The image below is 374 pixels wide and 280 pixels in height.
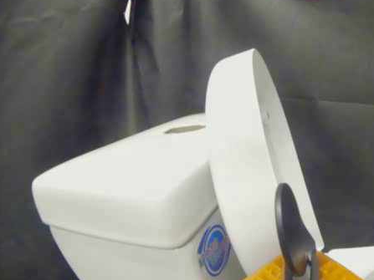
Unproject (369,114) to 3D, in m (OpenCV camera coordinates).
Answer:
(0.442, -0.078, 0.562)

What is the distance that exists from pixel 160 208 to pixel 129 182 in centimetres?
3.1

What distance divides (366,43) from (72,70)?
27.09 inches

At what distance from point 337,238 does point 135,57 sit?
0.798m

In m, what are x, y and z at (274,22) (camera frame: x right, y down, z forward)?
(0.191, -0.345, 0.611)

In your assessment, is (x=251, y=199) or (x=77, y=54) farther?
(x=77, y=54)

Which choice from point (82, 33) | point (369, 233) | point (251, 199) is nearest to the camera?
point (251, 199)

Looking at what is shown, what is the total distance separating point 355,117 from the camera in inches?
22.76

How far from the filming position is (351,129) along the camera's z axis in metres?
0.587

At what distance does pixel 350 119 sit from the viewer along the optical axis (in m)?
0.584

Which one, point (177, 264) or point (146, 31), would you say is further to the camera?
point (146, 31)

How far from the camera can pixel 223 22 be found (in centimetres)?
65.3

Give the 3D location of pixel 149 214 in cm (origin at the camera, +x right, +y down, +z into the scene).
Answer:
(-2.3, 4.5, 14.5)

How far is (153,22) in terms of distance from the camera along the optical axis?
63.5 centimetres

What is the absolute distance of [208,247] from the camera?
0.163m

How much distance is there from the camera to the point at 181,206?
14.9cm

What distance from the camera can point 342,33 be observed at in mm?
551

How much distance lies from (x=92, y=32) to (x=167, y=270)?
0.576m

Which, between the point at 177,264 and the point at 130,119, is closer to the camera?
the point at 177,264

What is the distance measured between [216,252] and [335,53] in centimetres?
61.8

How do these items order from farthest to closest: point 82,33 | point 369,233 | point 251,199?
point 369,233 > point 82,33 > point 251,199

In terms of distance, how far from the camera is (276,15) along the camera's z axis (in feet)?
1.984

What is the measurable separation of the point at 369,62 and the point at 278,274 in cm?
65.7
